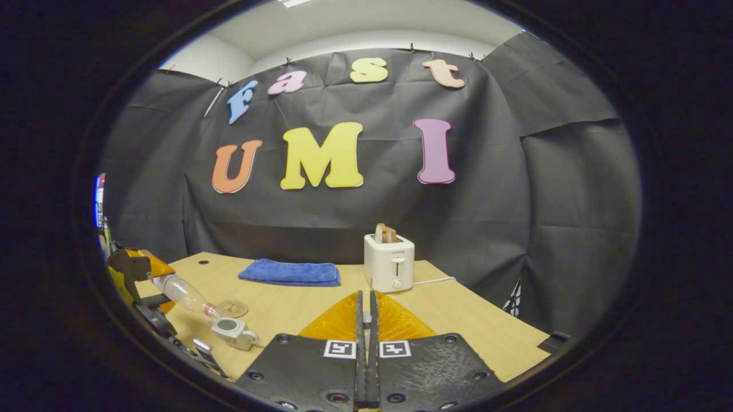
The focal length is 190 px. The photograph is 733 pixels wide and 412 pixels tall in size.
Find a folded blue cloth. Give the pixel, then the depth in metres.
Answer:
(290, 272), 0.632 metres

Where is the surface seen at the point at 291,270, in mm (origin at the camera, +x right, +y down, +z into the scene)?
(-267, 199, 646)

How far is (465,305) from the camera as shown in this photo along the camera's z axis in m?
0.373

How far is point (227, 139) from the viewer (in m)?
0.710

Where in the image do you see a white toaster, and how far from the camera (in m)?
(389, 269), 0.491 m

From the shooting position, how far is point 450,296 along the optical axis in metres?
0.432

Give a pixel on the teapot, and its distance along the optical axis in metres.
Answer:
(232, 332), 0.186 metres

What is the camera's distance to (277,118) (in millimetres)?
721

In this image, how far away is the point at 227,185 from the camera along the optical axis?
2.423 ft

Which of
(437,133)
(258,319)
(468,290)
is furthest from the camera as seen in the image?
(437,133)

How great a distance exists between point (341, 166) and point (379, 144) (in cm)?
17.9

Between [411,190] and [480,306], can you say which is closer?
[480,306]

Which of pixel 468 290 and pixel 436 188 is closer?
pixel 468 290

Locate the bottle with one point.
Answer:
[180,294]

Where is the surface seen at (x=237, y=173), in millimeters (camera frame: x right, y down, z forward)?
(-607, -274, 737)

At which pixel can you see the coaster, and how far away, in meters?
(232, 309), 0.343 meters

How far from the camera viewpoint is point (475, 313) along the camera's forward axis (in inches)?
12.85

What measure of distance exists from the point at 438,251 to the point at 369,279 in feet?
1.064

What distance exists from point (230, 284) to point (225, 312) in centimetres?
21.1

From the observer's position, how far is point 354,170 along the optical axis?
27.39 inches

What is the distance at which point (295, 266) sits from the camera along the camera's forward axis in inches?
27.80

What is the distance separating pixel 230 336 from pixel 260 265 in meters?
0.548
